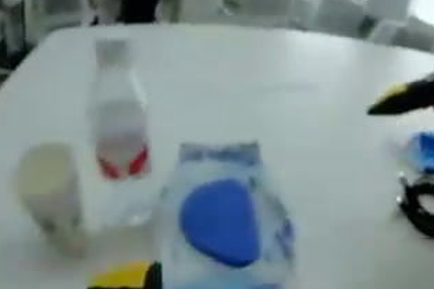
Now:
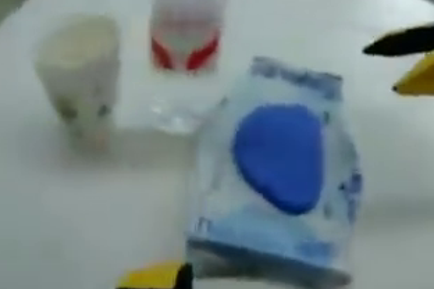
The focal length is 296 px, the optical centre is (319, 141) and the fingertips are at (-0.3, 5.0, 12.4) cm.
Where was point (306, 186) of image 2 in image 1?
[247, 243]
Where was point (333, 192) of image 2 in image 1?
[269, 242]
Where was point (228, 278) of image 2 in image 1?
out of view
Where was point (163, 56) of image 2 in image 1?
[110, 169]
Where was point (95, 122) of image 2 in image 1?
[71, 231]
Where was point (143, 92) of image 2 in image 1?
[102, 199]
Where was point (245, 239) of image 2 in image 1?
out of view
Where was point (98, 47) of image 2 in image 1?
[62, 174]
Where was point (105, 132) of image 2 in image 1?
[80, 238]
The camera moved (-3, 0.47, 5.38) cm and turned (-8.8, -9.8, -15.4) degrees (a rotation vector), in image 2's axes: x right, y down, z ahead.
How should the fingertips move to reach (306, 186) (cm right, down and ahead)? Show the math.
In image 1: (247, 243)
Lens distortion: too large to triangulate
Estimated depth ≈ 22.1 cm
Right of the camera = (x − centre x) × depth ÷ focal length = (306 − 319) × 22.1 ÷ 296 = -1.0 cm
Down from the camera = (y − centre y) × depth ÷ focal length = (186 − 141) × 22.1 ÷ 296 = 3.4 cm
Offset = (right, down, depth) − fingertips = (-1.0, 3.4, 22.1) − (-0.3, 5.0, 12.4) = (-0.7, -1.6, 9.7) cm
Between the fingers? no
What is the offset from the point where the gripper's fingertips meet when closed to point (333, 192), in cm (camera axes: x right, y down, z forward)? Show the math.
In image 1: (269, 242)
Lens distortion: too large to triangulate
Estimated depth ≈ 23.3 cm
Right of the camera = (x − centre x) × depth ÷ focal length = (333 − 319) × 23.3 ÷ 296 = 1.1 cm
Down from the camera = (y − centre y) × depth ÷ focal length = (192 − 141) × 23.3 ÷ 296 = 4.0 cm
Offset = (right, down, depth) − fingertips = (1.1, 4.0, 23.3) − (-0.3, 5.0, 12.4) = (1.4, -1.0, 10.9) cm
Between the fingers? no
